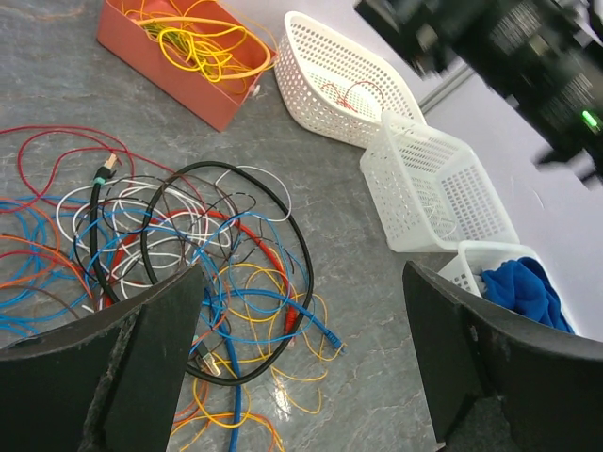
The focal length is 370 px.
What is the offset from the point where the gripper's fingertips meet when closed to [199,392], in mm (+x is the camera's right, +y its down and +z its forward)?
(-98, 134, 190)

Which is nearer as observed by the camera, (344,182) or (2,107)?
(2,107)

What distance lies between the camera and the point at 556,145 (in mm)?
250

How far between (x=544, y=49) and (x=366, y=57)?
0.635 meters

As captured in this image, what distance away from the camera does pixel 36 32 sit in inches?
16.50

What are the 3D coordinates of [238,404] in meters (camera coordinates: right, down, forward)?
(-0.065, 0.169, 0.350)

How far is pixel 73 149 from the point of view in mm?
379

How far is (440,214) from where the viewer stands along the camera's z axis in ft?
2.674

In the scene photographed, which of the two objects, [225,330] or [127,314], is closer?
[127,314]

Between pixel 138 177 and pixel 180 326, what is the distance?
13.16 inches

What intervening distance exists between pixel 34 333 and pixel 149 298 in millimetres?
257

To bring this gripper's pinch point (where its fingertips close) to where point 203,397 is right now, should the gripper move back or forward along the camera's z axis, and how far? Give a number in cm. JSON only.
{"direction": "forward", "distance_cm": 19.2}

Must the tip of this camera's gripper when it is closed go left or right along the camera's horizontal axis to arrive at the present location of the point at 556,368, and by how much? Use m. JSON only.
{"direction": "right", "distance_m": 0.041}

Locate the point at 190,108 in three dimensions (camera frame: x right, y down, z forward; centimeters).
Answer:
(-15.9, -16.3, 50.3)

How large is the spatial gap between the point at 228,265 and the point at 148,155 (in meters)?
0.160

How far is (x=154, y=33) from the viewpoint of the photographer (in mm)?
520

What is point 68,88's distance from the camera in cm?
40.8

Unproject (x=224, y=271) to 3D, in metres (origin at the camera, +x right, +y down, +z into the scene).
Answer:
(-0.093, 0.050, 0.418)

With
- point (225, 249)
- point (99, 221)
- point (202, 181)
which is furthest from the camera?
point (202, 181)

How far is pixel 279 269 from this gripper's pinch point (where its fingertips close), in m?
0.317

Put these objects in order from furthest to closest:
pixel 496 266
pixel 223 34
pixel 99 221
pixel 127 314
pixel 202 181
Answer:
pixel 496 266, pixel 223 34, pixel 202 181, pixel 99 221, pixel 127 314

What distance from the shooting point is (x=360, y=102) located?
84.5 cm

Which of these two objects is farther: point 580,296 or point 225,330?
point 580,296

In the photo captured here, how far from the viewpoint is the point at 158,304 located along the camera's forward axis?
104 millimetres

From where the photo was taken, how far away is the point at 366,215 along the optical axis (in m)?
0.648

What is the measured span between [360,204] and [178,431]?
17.71 inches

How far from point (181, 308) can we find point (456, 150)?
2.663 feet
